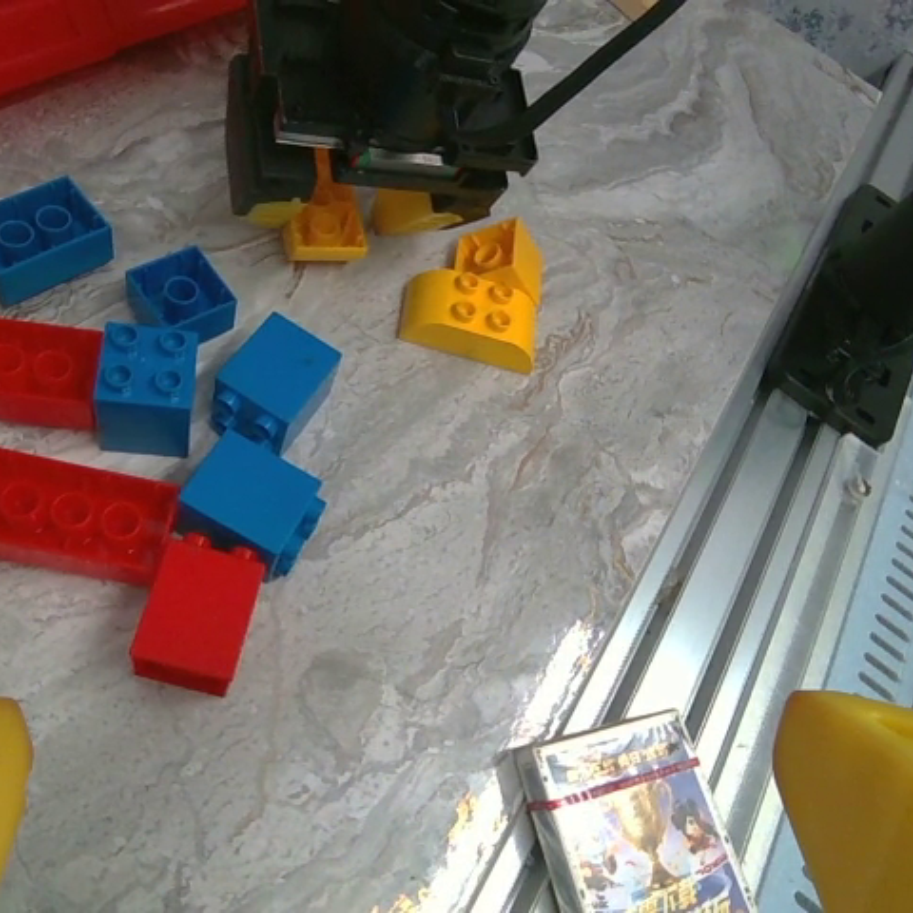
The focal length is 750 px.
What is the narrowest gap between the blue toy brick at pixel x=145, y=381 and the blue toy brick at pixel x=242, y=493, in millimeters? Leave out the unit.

12

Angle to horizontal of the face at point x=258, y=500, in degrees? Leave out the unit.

1

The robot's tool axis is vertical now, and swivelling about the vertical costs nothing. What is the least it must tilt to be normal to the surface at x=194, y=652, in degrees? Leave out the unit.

2

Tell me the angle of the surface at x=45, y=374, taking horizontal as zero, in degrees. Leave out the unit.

7

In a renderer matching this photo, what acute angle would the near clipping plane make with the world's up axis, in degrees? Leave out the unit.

57

